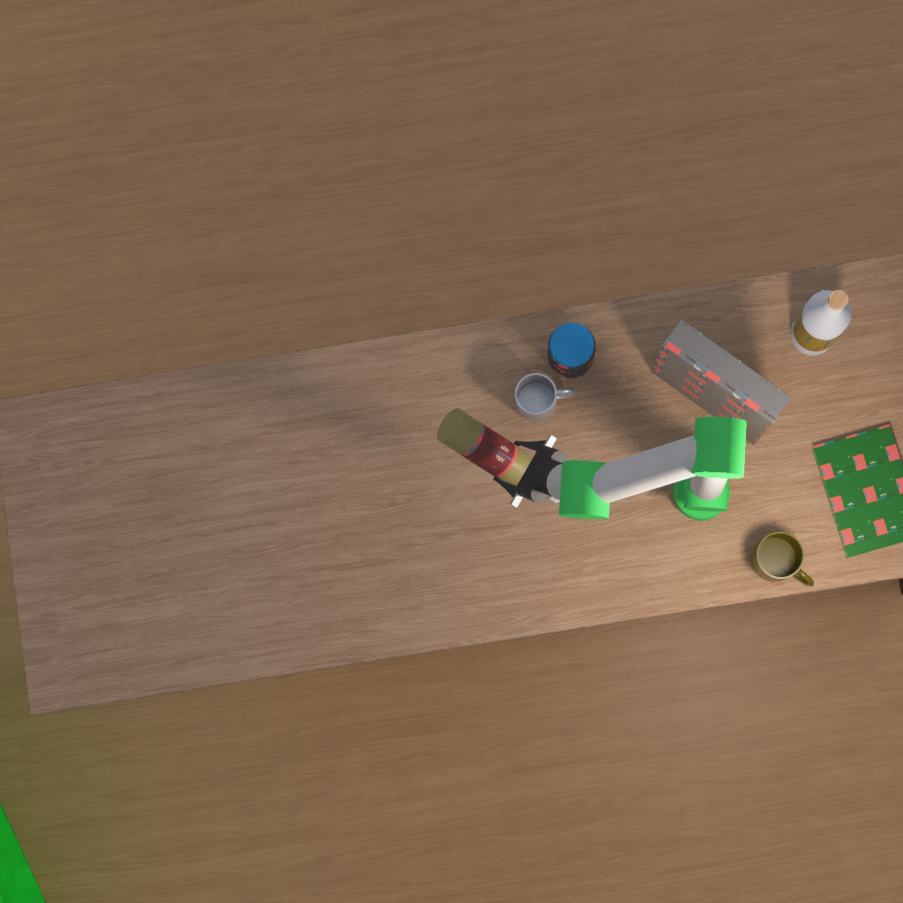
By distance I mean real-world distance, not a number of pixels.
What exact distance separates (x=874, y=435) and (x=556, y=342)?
572 mm

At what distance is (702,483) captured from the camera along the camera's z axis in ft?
9.722

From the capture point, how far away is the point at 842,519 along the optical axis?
329.3 cm

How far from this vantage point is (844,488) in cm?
330.0

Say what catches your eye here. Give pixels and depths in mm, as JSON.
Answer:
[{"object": "mug", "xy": [539, 396], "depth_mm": 3356}]

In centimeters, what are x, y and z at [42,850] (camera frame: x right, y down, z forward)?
(-88.3, 86.1, 417.3)

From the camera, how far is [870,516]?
329.2 cm

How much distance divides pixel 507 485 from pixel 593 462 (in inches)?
9.73

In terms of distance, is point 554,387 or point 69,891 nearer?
point 554,387

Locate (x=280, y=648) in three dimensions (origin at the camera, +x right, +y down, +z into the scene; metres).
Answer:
(-0.295, 0.340, 3.327)

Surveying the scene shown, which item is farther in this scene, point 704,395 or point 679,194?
point 679,194

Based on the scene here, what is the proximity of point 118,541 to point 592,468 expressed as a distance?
3.239 feet

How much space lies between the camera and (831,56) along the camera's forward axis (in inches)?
169.62

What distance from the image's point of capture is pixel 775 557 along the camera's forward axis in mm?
3303

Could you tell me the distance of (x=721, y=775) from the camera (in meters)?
4.126

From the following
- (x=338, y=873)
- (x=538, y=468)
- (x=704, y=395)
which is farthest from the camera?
(x=338, y=873)

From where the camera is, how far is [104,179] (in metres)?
4.352

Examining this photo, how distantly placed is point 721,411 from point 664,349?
210 mm
